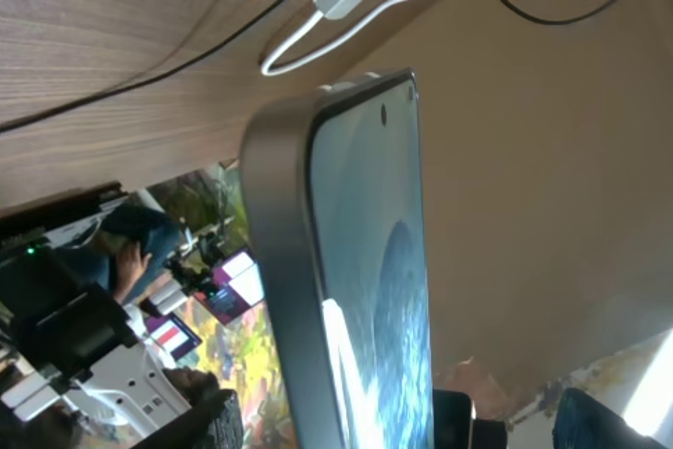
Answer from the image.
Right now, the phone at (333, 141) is 6.3 centimeters from the gripper tips.
